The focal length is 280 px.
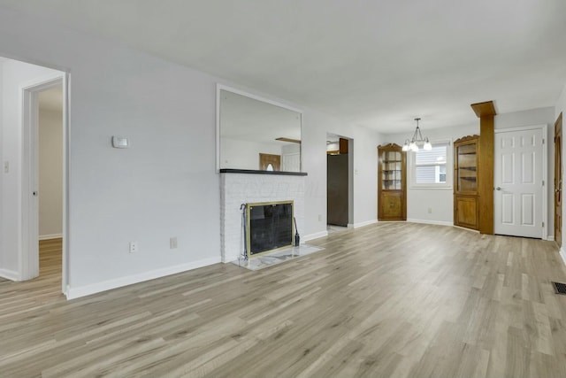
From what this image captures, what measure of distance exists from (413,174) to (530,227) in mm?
2736

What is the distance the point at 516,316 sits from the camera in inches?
87.9

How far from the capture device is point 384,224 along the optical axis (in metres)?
7.18

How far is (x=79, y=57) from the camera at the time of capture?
2.62 meters

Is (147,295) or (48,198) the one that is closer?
(147,295)

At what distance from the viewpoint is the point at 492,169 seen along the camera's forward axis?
18.6 feet

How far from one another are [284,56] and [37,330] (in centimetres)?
328

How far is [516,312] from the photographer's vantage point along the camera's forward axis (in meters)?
2.31

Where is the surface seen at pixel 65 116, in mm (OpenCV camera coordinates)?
(-2046, -683, 2635)

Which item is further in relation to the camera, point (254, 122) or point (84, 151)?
point (254, 122)

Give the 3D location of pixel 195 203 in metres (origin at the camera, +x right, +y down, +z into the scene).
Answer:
(-1.10, 0.18, 3.51)

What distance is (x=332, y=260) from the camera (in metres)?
3.87

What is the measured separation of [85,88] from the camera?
266cm

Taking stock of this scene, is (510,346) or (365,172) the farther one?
(365,172)

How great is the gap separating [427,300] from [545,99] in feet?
15.0

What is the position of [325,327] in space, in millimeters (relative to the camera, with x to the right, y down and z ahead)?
(312, 1030, 2074)

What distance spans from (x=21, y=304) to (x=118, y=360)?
5.05 ft

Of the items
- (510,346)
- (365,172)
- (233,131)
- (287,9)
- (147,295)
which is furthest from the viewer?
(365,172)

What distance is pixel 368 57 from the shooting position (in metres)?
3.13

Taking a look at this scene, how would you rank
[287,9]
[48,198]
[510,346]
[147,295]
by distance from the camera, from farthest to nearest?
[48,198] > [147,295] > [287,9] > [510,346]

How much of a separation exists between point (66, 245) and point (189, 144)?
161 cm

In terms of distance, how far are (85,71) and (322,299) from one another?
3.10 m

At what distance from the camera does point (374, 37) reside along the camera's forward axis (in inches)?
106
